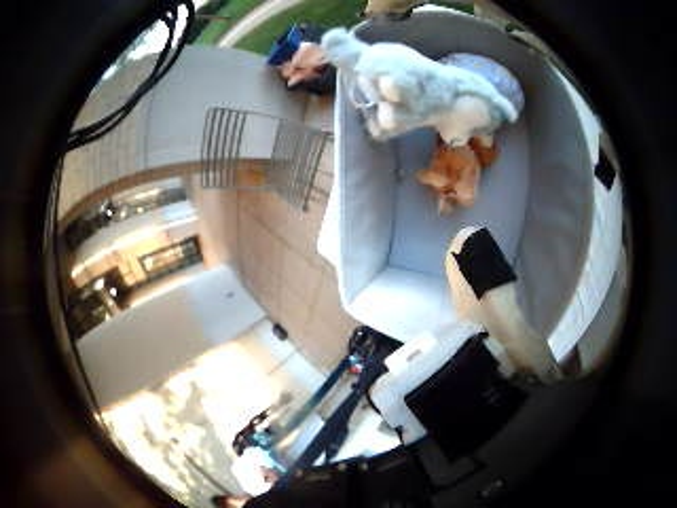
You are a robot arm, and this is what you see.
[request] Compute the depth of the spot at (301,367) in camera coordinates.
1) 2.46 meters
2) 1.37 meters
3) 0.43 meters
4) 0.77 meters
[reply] 1
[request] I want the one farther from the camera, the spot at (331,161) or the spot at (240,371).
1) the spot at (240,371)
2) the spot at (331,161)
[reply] 1
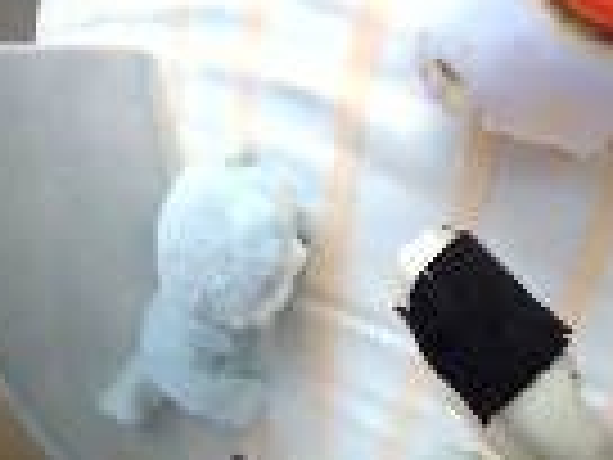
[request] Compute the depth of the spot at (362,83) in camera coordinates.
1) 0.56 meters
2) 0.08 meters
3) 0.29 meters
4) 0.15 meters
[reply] 4
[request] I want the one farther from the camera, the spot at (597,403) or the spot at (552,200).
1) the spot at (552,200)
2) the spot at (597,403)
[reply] 2
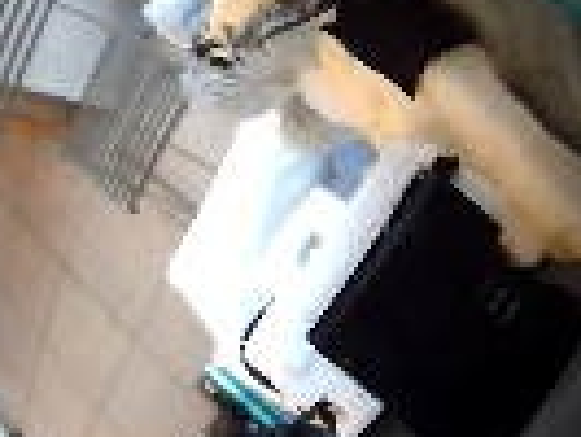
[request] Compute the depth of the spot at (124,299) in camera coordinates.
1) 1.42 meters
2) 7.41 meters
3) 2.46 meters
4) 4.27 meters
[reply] 1
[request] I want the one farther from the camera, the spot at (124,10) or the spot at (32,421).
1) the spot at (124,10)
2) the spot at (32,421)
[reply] 2
